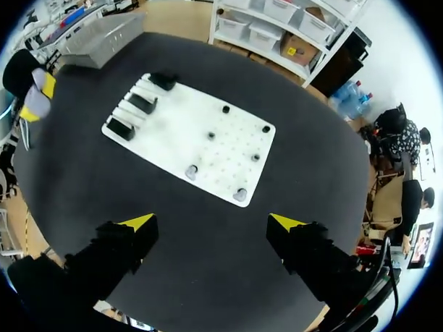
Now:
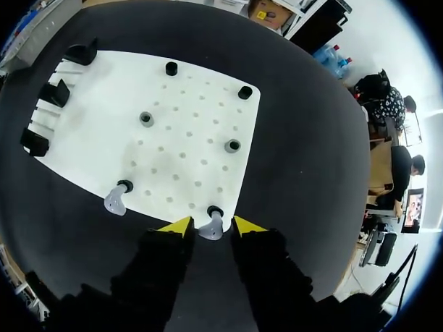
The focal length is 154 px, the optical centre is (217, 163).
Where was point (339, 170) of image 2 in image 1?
[331, 187]
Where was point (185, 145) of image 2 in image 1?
[230, 154]
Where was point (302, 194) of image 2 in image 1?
[298, 197]
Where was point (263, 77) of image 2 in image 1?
[281, 118]
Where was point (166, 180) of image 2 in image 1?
[217, 170]
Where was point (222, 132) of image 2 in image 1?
[251, 150]
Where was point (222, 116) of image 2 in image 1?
[251, 141]
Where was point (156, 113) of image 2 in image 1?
[215, 133]
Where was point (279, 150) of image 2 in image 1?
[284, 165]
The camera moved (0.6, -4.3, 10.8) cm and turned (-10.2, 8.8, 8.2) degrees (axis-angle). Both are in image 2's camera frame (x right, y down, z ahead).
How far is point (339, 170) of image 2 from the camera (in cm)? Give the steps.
Match in image 1: (331, 187)
Lens distortion: too large to triangulate
Estimated depth ≈ 19.3 cm
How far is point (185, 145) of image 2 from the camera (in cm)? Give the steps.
Match in image 1: (230, 154)
Lens distortion: small
With the camera's turn undone = (230, 154) rotated by (10.2, -8.8, -8.2) degrees = (203, 126)
Shift in y = 126 − 145 = -19 px
Pixels from centre = 126 − 163 = -37 px
Depth = (focal length × move down − pixels from centre × move ahead) ÷ shift = (154 × (-4.3) − (-37) × 10.8) ÷ (-19) = (-662.2 − (-399.6)) ÷ (-19) = -262.6 ÷ (-19) = 13.8 cm
